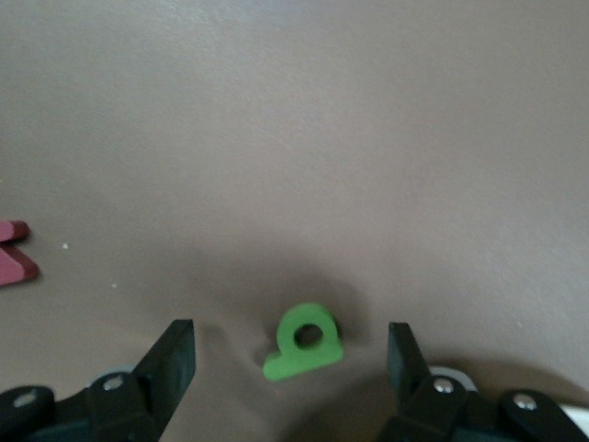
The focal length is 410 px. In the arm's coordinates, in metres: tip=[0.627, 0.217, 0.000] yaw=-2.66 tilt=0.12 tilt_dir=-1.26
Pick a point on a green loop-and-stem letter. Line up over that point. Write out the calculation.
Green loop-and-stem letter: pixel (306, 341)
Where the gripper would land: (294, 338)
Offset right in the image ≈ 0.005 m
Offset up in the image ≈ -0.003 m
Image right, in the arm's axes = (cos(yaw), sin(yaw)) = (cos(-2.66), sin(-2.66)) = (-0.886, -0.463)
Image up, in the arm's axes = (-sin(yaw), cos(yaw)) = (0.463, -0.886)
Move = offset right × image right + offset up × image up = 0.005 × (-0.886, -0.463) + (-0.003) × (0.463, -0.886) = (-0.006, 0.000) m
New position = tip + move = (0.627, 0.217) + (-0.006, 0.000) = (0.621, 0.217) m
Length of the move = √((-0.006)² + 0.000²) = 0.006 m
Already lined up (within 0.02 m)? 0.006 < 0.02, so yes
